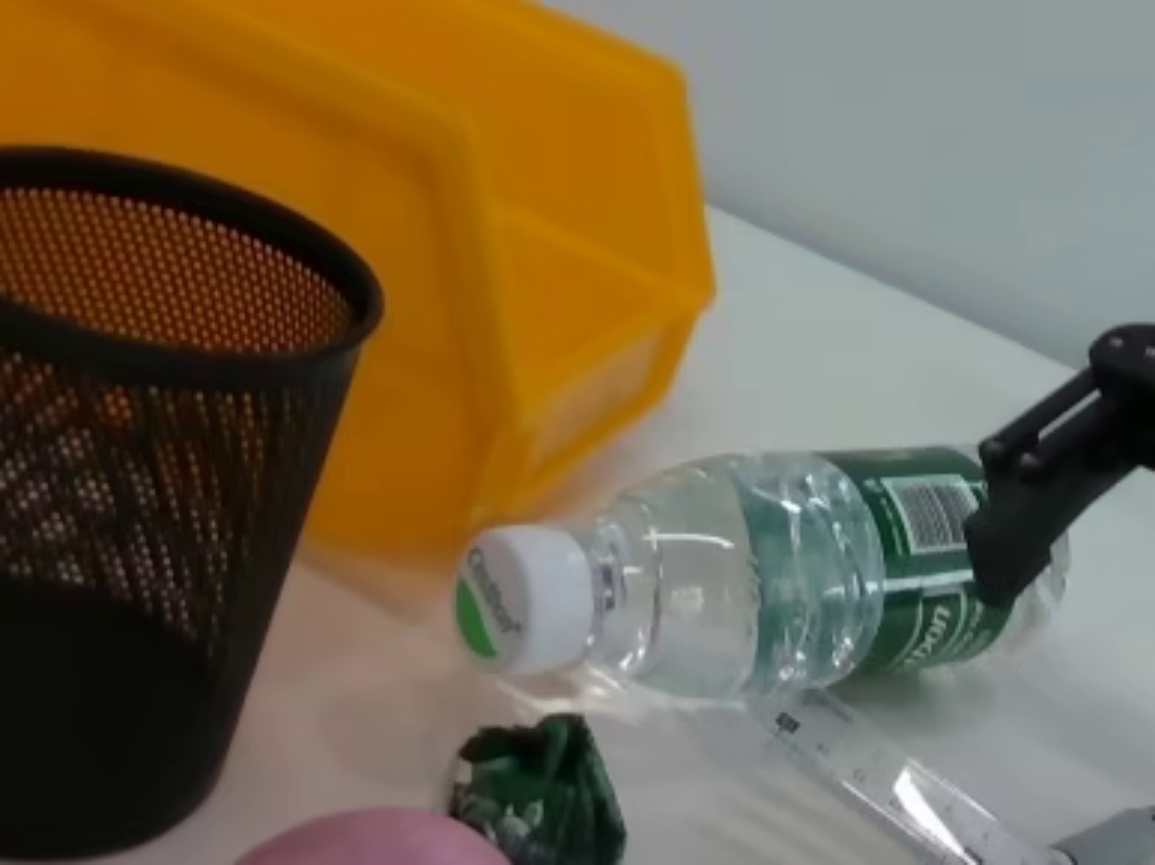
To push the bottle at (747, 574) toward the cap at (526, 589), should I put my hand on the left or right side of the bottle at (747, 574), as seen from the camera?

right

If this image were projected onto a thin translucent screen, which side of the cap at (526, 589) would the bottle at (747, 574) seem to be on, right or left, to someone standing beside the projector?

right

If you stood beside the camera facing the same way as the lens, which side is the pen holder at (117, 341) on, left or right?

left

